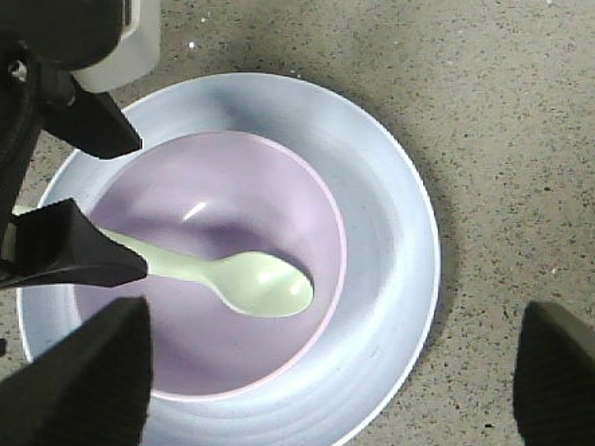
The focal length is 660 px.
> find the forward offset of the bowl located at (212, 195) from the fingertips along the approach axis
Looks like 0.244 metres.
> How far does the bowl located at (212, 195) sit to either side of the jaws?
About 0.069 metres to the left, I think.
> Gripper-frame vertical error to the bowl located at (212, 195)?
Shift 0.069 metres down.
